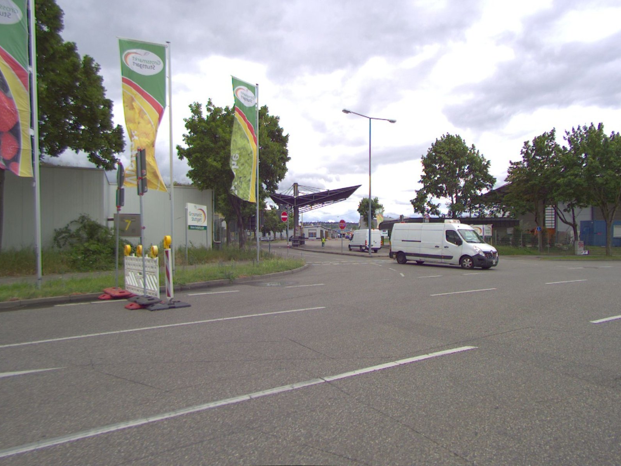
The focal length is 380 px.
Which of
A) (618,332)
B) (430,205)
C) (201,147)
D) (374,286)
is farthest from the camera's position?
(430,205)

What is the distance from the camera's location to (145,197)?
22874 millimetres

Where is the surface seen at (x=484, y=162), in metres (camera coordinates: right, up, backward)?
(19.97, 7.79, -44.68)

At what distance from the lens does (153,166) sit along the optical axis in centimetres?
1262

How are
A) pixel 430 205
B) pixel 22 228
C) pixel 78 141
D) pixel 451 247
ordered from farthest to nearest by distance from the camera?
pixel 430 205
pixel 451 247
pixel 22 228
pixel 78 141

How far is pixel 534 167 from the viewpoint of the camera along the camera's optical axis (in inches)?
1696

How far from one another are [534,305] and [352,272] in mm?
7627

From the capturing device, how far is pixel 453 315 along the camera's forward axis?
7.20m

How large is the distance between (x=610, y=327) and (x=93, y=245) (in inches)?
661

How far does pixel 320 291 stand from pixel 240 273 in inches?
171

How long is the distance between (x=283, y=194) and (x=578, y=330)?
5019cm

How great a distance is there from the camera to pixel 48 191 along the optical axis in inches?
651

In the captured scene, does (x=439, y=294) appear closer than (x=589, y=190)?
Yes

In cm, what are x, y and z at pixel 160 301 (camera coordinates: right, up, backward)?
(-327, -144, -819)

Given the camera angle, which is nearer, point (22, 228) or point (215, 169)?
point (22, 228)

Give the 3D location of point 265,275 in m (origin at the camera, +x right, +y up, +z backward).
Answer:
(-1.66, -1.52, -14.03)

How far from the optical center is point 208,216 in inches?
964

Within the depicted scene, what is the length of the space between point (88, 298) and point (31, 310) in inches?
58.7

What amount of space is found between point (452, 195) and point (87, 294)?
45.7 m

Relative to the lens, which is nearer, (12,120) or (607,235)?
(12,120)

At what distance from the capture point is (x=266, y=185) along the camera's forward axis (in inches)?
1007

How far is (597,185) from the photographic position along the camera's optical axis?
38.7m

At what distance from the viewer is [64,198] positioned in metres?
16.8
